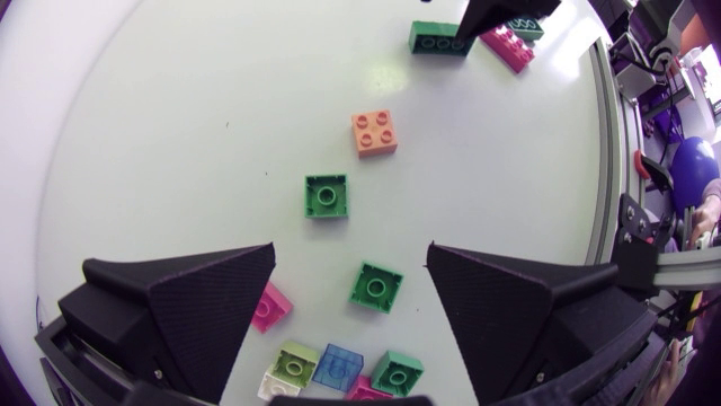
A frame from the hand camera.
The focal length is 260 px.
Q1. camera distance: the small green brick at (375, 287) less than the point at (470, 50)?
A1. Yes.

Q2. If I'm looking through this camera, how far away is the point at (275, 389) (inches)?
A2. I'd say 6.1 inches.

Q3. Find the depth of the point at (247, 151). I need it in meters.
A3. Depth: 0.218 meters.

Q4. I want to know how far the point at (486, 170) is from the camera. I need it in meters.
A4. It's 0.203 meters away.

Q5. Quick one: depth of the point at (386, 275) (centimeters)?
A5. It's about 18.2 centimeters away.

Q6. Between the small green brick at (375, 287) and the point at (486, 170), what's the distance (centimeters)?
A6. It comes to 13.6 centimeters.

